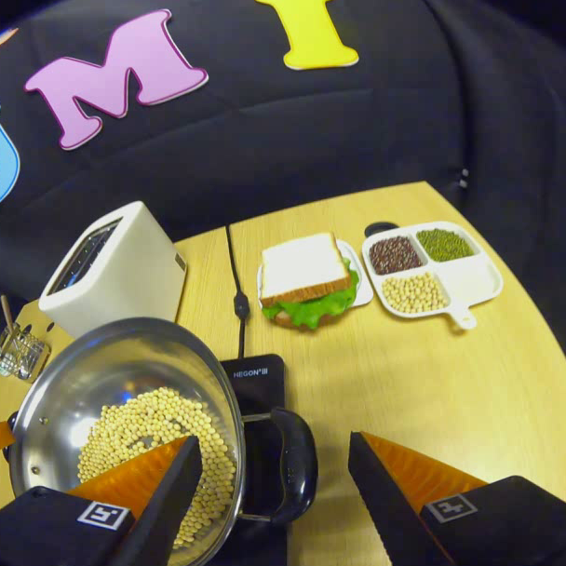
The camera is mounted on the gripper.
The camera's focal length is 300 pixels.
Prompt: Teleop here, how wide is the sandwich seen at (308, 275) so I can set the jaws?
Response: I'd say 0.106 m.

